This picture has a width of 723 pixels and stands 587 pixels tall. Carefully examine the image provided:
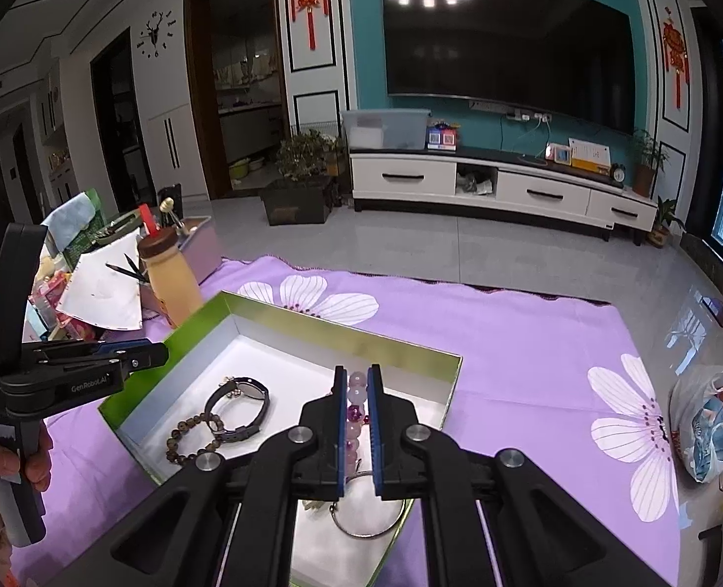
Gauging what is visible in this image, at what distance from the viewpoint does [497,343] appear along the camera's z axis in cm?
33.9

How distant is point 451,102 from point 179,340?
6.323 feet

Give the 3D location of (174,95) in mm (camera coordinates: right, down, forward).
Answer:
(-1621, -1731, 1848)

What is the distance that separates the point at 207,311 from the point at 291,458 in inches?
11.66

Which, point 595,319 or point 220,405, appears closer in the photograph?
point 220,405

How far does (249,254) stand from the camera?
1.519 m

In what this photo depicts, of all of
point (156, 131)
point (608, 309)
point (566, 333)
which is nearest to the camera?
point (566, 333)

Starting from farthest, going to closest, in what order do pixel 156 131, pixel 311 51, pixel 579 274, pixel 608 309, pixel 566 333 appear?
pixel 156 131 → pixel 311 51 → pixel 579 274 → pixel 608 309 → pixel 566 333

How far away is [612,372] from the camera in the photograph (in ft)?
0.893

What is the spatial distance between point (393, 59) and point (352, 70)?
0.928 feet

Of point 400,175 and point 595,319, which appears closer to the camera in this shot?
point 595,319

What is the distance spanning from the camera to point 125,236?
0.424 metres

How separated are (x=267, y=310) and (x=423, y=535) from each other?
26.3 centimetres

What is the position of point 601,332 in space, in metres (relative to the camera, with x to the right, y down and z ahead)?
(0.340, 0.053, 0.329)

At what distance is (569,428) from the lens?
231 mm

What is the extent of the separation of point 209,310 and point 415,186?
5.063 ft

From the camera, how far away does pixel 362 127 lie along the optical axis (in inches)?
60.31

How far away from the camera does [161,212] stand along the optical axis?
0.363 m

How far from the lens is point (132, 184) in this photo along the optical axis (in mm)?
2958

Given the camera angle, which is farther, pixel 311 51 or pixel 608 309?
pixel 311 51

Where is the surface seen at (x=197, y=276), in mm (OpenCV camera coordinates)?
(-287, -30, 477)

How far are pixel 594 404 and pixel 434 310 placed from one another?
0.799 feet

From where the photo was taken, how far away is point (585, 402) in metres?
0.251
